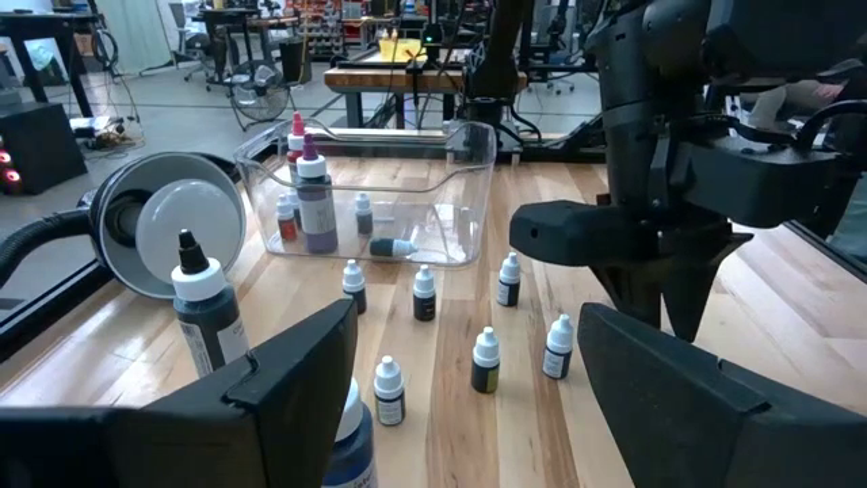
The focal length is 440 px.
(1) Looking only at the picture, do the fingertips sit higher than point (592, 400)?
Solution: yes
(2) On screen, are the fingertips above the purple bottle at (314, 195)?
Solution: no
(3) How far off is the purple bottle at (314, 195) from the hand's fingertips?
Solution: 35.4 cm
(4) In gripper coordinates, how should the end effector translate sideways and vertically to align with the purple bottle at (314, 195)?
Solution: 13.1 cm left and 4.4 cm down
